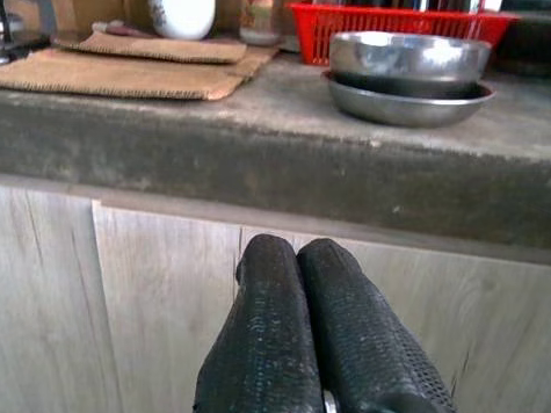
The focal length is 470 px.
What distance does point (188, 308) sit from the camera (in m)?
0.49

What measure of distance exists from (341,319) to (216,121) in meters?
0.35

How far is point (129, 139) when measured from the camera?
0.42 meters

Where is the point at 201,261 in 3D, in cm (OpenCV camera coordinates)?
(-7.3, 5.4, 45.9)

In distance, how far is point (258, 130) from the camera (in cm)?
39.5

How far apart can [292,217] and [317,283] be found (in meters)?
0.34

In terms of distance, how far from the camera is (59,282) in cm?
51.6

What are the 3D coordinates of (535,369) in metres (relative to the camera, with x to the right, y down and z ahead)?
(0.243, 0.153, 0.448)

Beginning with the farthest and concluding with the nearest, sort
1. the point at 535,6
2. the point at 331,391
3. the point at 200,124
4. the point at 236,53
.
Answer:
1. the point at 535,6
2. the point at 236,53
3. the point at 200,124
4. the point at 331,391

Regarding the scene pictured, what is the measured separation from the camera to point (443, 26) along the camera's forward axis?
2.097 ft

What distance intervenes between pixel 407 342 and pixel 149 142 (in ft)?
1.25

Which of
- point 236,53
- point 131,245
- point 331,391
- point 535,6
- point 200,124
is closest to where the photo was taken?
point 331,391

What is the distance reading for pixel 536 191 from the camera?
0.38m

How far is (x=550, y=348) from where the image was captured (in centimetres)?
43.5

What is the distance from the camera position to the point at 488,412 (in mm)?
481

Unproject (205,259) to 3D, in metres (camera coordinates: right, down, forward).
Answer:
(-0.068, 0.051, 0.456)

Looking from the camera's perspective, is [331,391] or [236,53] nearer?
[331,391]

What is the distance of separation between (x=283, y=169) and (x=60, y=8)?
2.570 feet

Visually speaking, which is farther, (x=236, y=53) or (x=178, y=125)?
(x=236, y=53)

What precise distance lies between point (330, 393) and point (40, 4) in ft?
3.39

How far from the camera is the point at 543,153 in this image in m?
0.38

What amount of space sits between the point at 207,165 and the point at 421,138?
0.599 ft

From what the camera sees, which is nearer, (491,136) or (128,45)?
(491,136)
